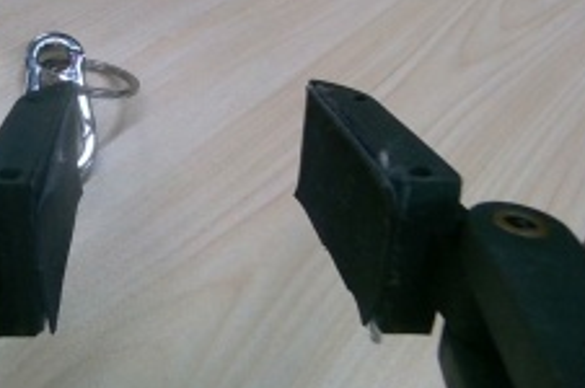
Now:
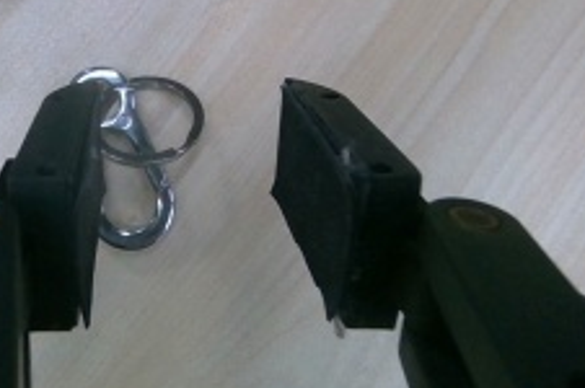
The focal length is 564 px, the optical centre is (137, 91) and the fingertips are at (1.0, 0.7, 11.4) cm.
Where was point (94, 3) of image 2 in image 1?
[67, 5]
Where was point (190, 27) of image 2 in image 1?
[139, 41]
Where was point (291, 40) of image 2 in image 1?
[216, 73]
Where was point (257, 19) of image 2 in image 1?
[193, 51]
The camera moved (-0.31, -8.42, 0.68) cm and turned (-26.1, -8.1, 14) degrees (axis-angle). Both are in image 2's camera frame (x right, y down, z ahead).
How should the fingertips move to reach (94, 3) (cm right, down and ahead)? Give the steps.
Same point in image 1: (67, 5)
Lens distortion: small
With the camera's turn undone = (67, 5) rotated by (26.1, 8.1, -14) degrees = (84, -280)
Parallax in y = -280 - 3 = -283 px
Pixels from centre = -280 - 91 = -371 px
Depth = (focal length × move down - pixels from centre × move ahead) / parallax = (564 × (-8.42) - (-371) × 0.68) / (-283) = (-4748.88 - (-252.28)) / (-283) = -4496.6 / (-283) = 15.9 cm
Right of the camera = (x - centre x) × depth / focal length = (94 - 137) × 15.9 / 564 = -1.2 cm
Down from the camera = (y - centre y) × depth / focal length = (3 - 91) × 15.9 / 564 = -2.5 cm
From the fingertips = (right, down, depth) - fingertips = (-1.2, -2.5, 15.9) - (1.0, 0.7, 11.4) = (-2.2, -3.2, 4.5) cm
Between the fingers? no
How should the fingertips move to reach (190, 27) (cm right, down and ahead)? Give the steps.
Same point in image 1: (139, 41)
Lens distortion: small
With the camera's turn undone = (139, 41) rotated by (26.1, 8.1, -14) degrees = (177, -259)
Parallax in y = -259 - 27 = -286 px
Pixels from centre = -259 - 91 = -350 px
Depth = (focal length × move down - pixels from centre × move ahead) / parallax = (564 × (-8.42) - (-350) × 0.68) / (-286) = (-4748.88 - (-238)) / (-286) = -4510.88 / (-286) = 15.8 cm
Right of the camera = (x - centre x) × depth / focal length = (190 - 137) × 15.8 / 564 = 1.5 cm
Down from the camera = (y - centre y) × depth / focal length = (27 - 91) × 15.8 / 564 = -1.8 cm
From the fingertips = (right, down, depth) - fingertips = (1.5, -1.8, 15.8) - (1.0, 0.7, 11.4) = (0.5, -2.5, 4.4) cm
Between the fingers? no
